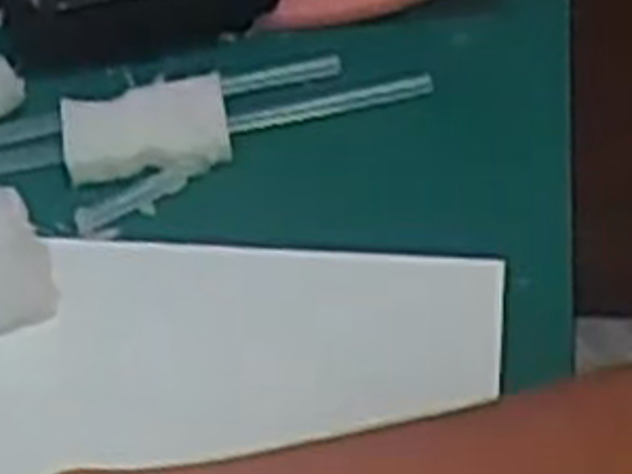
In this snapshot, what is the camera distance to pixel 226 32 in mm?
622

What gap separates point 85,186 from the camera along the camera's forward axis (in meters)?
0.565

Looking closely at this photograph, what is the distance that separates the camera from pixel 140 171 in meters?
0.563

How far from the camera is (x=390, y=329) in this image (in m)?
0.515

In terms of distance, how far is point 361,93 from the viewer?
0.590 metres

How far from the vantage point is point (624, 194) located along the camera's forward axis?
4.176ft

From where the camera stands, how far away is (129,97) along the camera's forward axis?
1.856ft

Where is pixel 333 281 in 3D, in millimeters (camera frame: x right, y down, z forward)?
(6, 15, 517)

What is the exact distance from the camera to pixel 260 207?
573 mm

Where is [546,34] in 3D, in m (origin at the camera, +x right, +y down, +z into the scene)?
(0.093, -0.082, 0.623)

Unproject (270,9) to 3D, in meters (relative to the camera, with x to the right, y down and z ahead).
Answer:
(-0.018, -0.091, 0.614)

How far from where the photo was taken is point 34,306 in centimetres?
50.8
